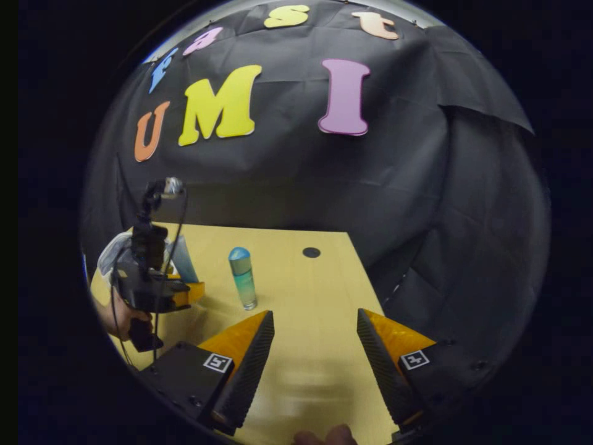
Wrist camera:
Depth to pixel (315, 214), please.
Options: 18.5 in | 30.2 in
30.2 in
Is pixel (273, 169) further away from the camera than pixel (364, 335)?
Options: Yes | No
Yes
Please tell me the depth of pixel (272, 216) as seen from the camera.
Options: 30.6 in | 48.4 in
30.6 in
